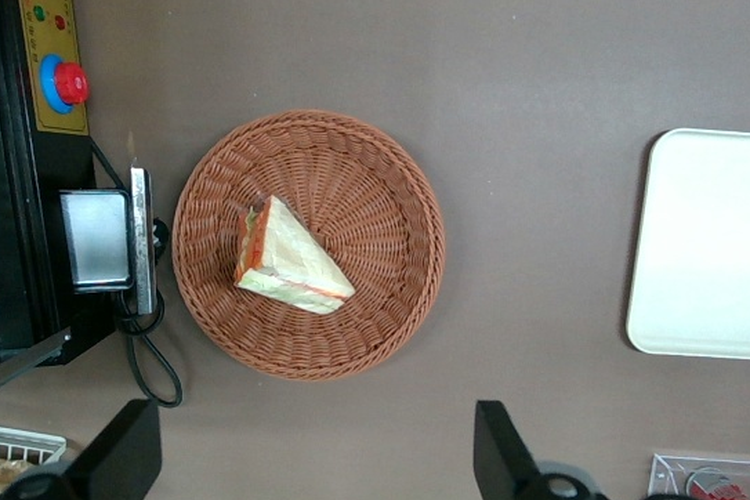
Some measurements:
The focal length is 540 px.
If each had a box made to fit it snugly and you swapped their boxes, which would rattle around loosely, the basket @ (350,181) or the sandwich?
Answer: the sandwich
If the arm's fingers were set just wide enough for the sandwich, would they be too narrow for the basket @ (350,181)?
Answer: yes
